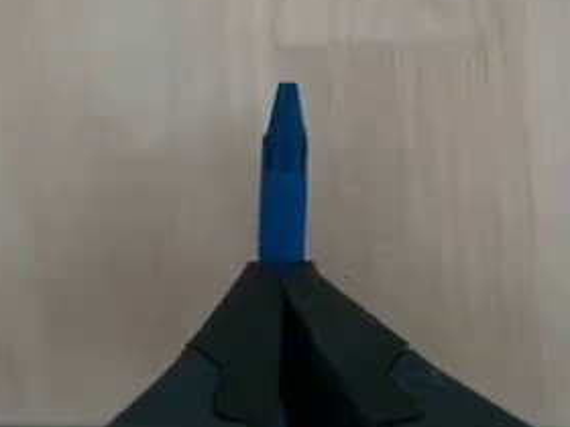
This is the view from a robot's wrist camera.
How much distance separates the camera from the blue crayon seen at (279, 171)? -> 12.8 cm.
Depth of point (88, 303) from the viewer? -> 12.6 cm.
I need to know: is point (265, 51) over 9 cm from the camera? -> Yes.
Where along the depth axis is point (11, 413), counting from the camera? -> 12.4 cm.
As seen in the photo, which lies farther from the camera: point (257, 405) or point (516, 257)? -> Point (516, 257).
Say the depth of point (566, 275). -> 13.4 cm.
